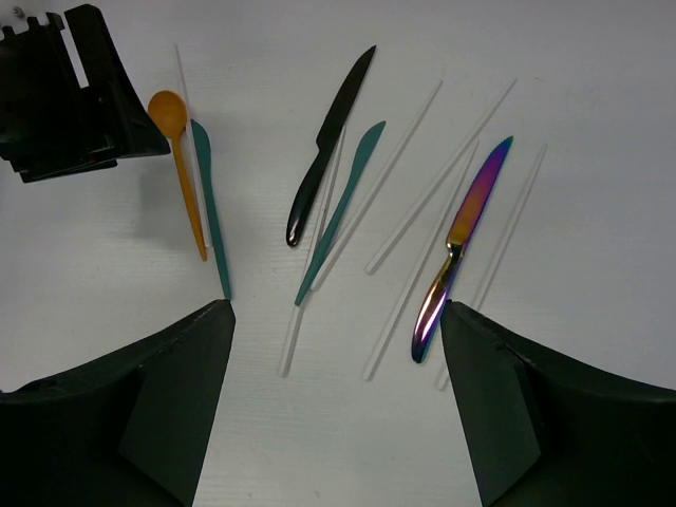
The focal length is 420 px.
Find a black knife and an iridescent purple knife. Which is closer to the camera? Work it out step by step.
Black knife: at (330, 147), depth ≈ 38.4 cm
Iridescent purple knife: at (461, 243), depth ≈ 34.8 cm
Compare the depths: 34.8 < 38.4
Closer: iridescent purple knife
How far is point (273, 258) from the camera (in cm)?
36.7
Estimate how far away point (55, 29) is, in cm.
25.1
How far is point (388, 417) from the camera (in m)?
0.325
